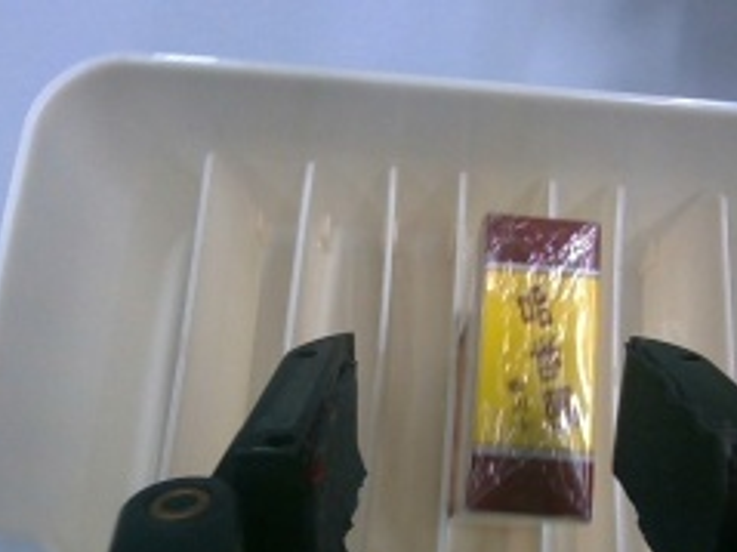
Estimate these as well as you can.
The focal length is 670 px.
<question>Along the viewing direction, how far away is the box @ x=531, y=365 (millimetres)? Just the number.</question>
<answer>124</answer>
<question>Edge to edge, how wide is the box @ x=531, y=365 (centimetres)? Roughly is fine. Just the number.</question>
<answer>2</answer>
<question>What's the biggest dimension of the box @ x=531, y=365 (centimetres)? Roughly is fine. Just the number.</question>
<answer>6</answer>
